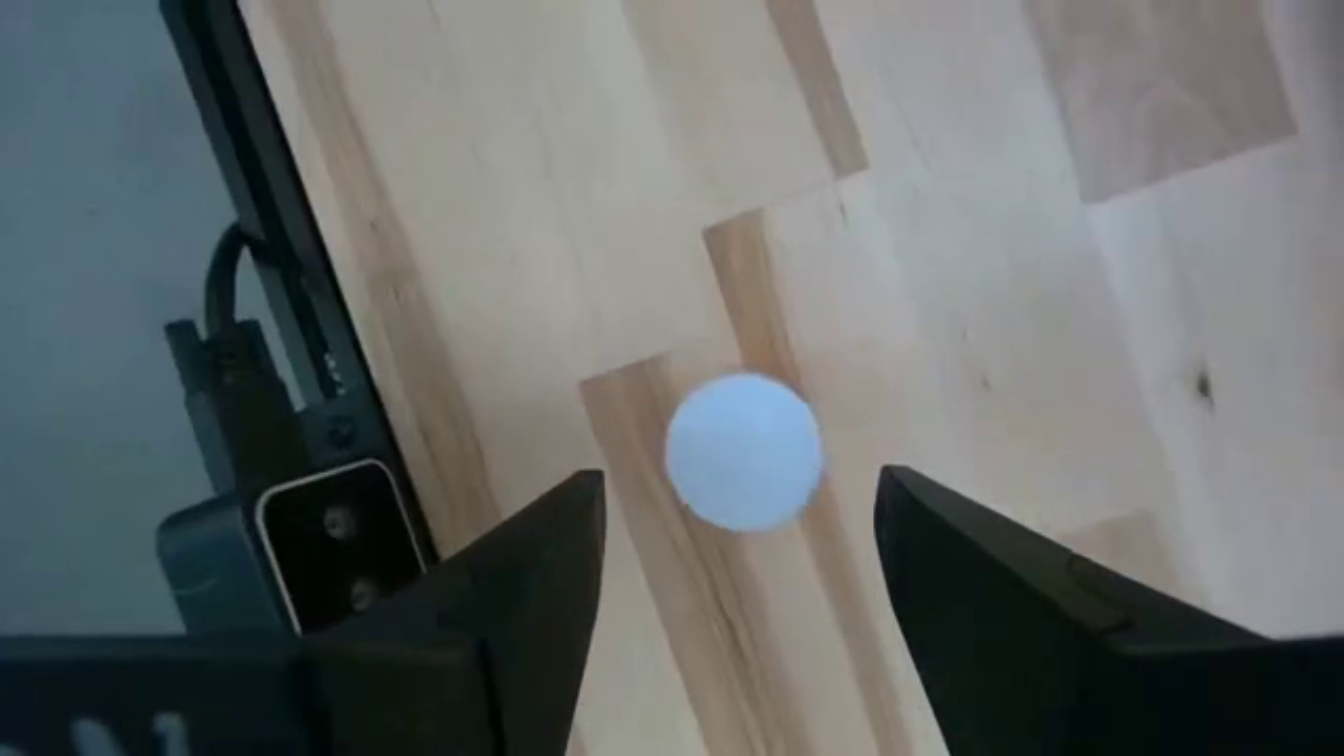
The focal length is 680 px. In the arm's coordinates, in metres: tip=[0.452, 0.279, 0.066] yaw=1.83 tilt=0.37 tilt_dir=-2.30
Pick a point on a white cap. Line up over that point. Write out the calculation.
White cap: pixel (746, 450)
Spot straight below the gripper: (745, 490)
Offset right in the image ~ 0.001 m
Offset up in the image ~ 0.007 m
Image right, in the arm's axes = (cos(yaw), sin(yaw)) = (cos(1.83), sin(1.83)) = (-0.256, 0.967)
Image up, in the arm's axes = (-sin(yaw), cos(yaw)) = (-0.967, -0.256)
Move = offset right * image right + offset up * image up = 0.001 * (-0.256, 0.967) + 0.007 * (-0.967, -0.256) = (-0.007, -0.001) m
Target = tip + move = (0.452, 0.279) + (-0.007, -0.001) = (0.445, 0.278) m
Length of the move = sqrt((-0.007)**2 + (-0.001)**2) = 0.007 m
Already lined up (within 0.02 m)? 0.007 < 0.02, so yes
